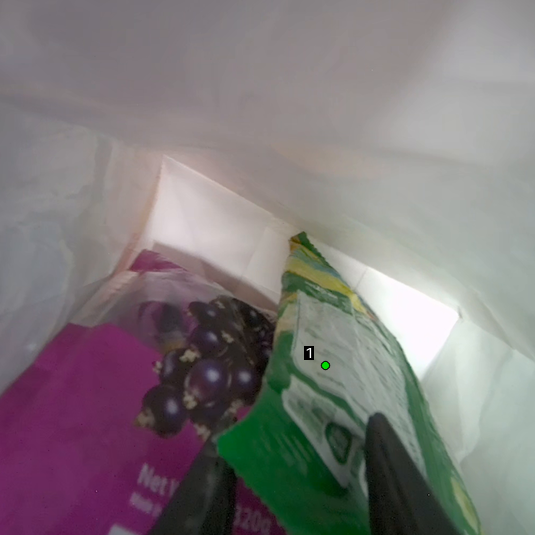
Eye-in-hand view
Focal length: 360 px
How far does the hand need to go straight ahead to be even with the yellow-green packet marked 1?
1.9 cm

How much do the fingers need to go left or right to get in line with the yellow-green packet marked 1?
right by 0.6 cm

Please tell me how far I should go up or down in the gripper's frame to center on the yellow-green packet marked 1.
up by 0.3 cm

